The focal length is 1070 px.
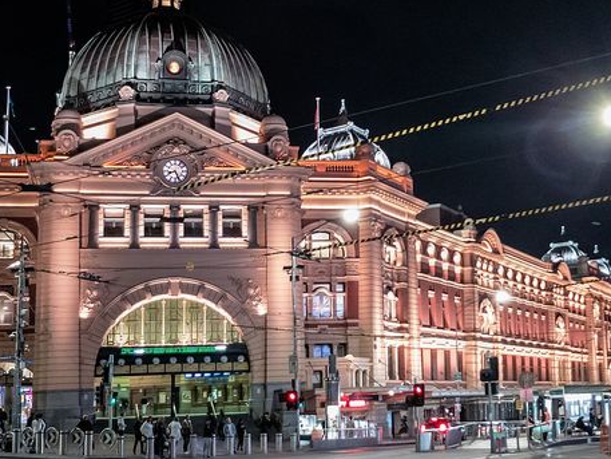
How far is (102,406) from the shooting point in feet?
209

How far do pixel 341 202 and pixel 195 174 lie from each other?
1128cm

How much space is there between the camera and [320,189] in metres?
69.2

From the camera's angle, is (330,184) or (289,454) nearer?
(289,454)

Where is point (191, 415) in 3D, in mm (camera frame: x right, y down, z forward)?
(-6834, 11167, 64579)

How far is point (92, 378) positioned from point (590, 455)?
30863mm

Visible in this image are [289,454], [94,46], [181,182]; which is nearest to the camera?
[289,454]

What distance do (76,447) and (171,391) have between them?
48.6 feet

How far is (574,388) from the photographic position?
79.1 m

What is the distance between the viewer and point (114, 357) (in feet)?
204

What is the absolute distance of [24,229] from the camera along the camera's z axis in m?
65.7

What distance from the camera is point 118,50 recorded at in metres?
72.8

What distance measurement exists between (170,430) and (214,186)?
21.5 meters

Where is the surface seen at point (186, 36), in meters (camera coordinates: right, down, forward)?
(-8.17, -13.24, 73.24)

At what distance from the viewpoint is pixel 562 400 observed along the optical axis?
7665cm

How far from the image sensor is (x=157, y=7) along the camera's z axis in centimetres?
7855

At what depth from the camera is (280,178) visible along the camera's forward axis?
6448 centimetres

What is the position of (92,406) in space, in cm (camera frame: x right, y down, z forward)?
(-1216, 1010, 6111)

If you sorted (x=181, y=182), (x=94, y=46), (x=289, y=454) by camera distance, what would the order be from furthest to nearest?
(x=94, y=46) > (x=181, y=182) > (x=289, y=454)

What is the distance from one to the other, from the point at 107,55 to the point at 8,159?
1108 centimetres

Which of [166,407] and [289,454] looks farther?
[166,407]

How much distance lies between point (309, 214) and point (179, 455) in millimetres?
27094

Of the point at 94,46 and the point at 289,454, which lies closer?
the point at 289,454
